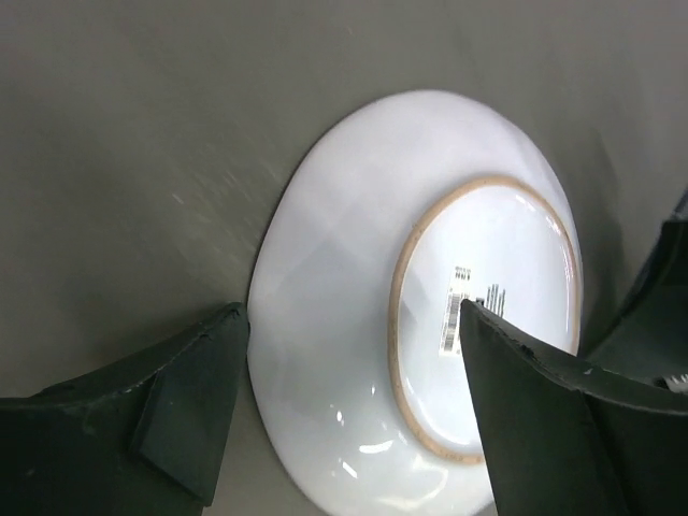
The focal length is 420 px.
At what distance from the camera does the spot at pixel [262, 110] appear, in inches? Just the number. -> 6.1
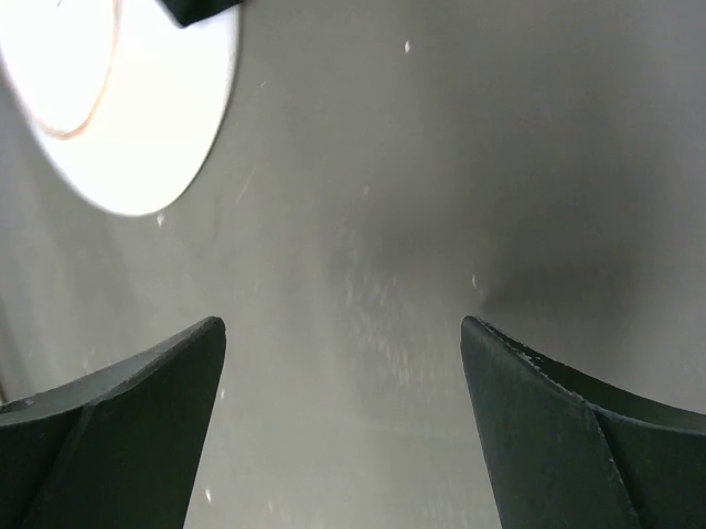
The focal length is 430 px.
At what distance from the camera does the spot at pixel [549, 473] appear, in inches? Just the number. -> 3.3
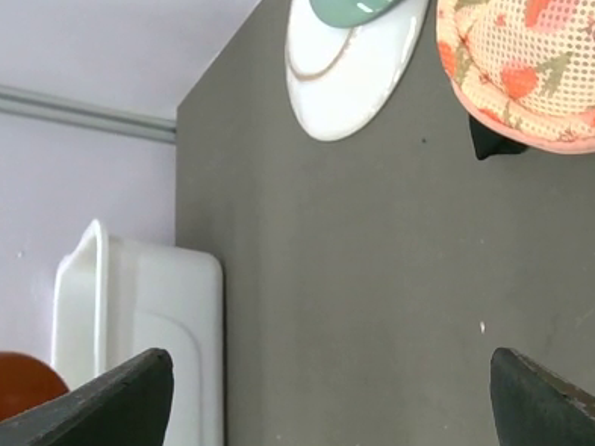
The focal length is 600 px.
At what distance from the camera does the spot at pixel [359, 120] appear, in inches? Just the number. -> 18.9
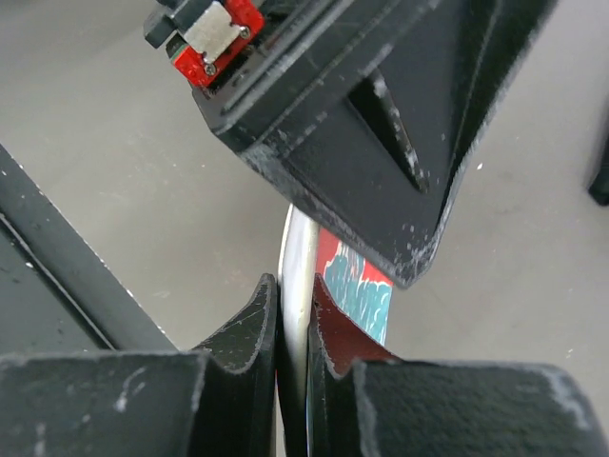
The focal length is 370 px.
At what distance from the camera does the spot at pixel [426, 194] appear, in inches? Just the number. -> 4.0
